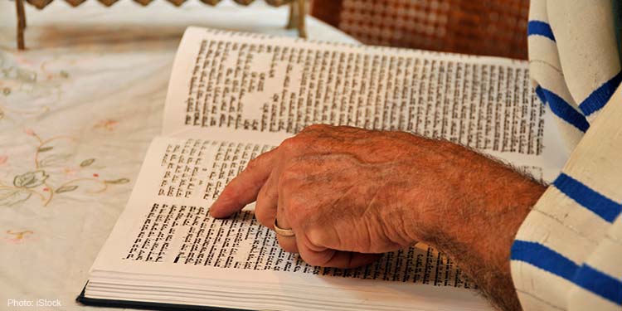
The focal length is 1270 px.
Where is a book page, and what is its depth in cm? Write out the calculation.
Pixel: (237, 236)
Edges: (134, 193), (473, 286)
Size in pixels = sqrt((473 - 134)^2 + (286 - 193)^2) = 352 px
True size: about 20.7 cm
Distance from the camera = focal length * true size / size in pixels = 1270 * 20.7 / 352 = 74.7 cm
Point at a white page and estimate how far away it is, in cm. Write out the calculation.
Pixel: (362, 94)
Edges: (172, 70), (547, 117)
Size in pixels = sqrt((547 - 172)^2 + (117 - 70)^2) = 378 px
True size: about 26.6 cm
Distance from the camera = focal length * true size / size in pixels = 1270 * 26.6 / 378 = 89.4 cm
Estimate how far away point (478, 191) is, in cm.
65.8
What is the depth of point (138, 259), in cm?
70.5
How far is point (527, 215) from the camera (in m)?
0.638
